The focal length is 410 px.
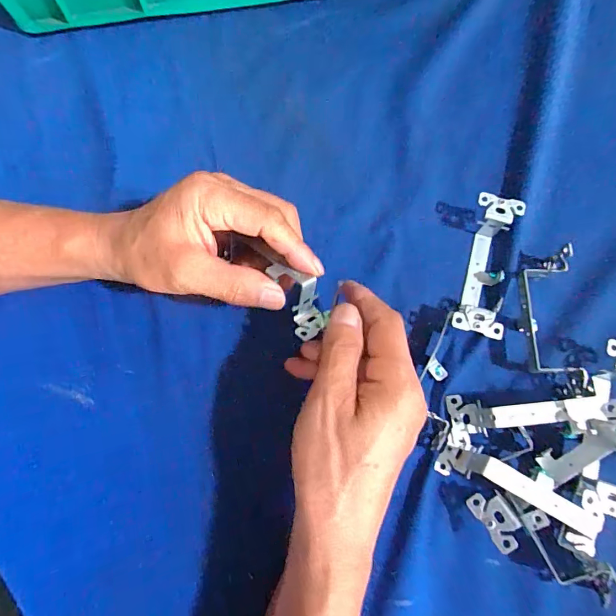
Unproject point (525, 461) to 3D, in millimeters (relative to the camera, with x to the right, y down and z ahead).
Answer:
(139, 98, 260)

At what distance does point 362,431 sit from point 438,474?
0.341ft

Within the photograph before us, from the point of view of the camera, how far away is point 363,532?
205 millimetres

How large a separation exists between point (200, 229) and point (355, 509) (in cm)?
17.3

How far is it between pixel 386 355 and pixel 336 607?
0.403ft

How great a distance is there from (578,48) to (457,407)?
33.9 cm

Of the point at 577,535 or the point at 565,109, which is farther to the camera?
the point at 565,109

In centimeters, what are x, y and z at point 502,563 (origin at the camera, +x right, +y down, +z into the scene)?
(12.1, 16.0, 25.5)

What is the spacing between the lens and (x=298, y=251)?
0.244 metres

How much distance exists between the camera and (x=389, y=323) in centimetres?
23.4

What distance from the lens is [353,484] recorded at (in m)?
0.199

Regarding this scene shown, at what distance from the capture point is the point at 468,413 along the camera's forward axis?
10.95 inches

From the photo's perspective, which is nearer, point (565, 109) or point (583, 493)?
point (583, 493)

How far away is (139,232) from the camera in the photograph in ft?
0.789

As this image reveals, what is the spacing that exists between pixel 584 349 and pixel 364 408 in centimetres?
18.8

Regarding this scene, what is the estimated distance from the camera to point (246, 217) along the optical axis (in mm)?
235

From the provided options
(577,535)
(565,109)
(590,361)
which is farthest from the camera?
(565,109)

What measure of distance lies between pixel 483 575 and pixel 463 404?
4.11 inches

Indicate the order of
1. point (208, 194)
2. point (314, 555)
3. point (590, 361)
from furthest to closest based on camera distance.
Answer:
point (590, 361), point (208, 194), point (314, 555)

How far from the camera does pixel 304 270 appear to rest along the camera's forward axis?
250mm

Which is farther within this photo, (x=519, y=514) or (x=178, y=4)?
(x=178, y=4)

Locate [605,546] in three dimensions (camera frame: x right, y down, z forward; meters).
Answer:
(0.185, 0.148, 0.254)

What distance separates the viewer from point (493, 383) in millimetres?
287
